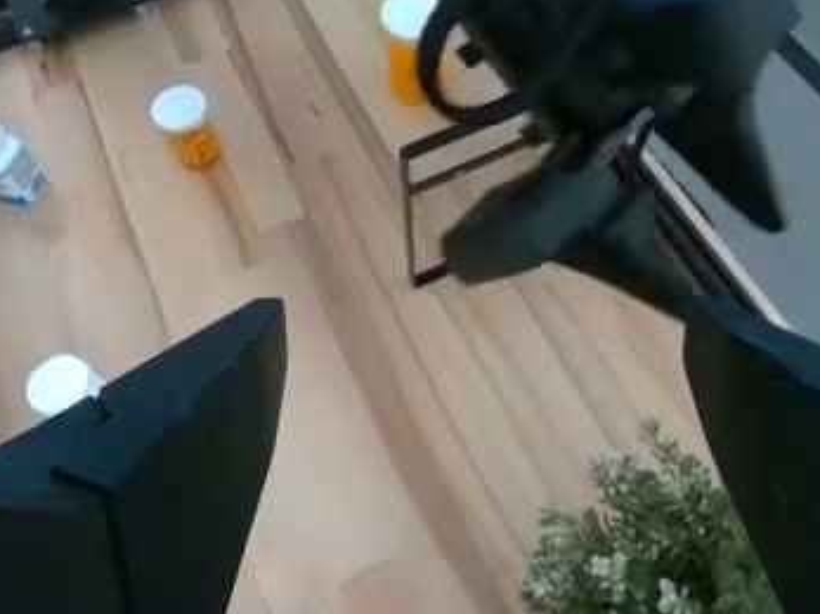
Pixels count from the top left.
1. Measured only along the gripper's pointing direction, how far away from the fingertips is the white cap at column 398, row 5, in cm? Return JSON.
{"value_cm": 39.3}
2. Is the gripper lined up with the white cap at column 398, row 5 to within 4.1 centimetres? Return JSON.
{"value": true}
